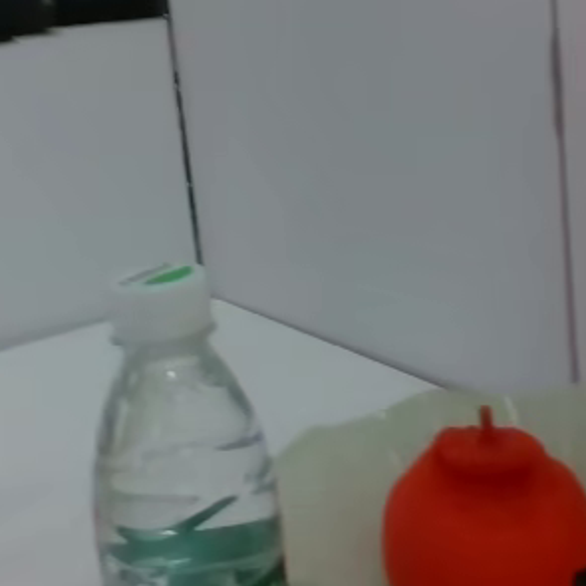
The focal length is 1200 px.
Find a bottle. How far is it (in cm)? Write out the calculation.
Position in the image: (189, 507)
Edge pixels: (94, 481), (268, 461)
Apparent size = sqrt((268 - 94)**2 + (481 - 461)**2) = 175 px
Physical size ~ 5.4 cm
Distance from the camera = focal length * physical size / apparent size = 1200 * 5.4 / 175 = 37.0 cm
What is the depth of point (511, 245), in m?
0.64
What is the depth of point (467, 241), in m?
0.67
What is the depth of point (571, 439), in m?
0.54
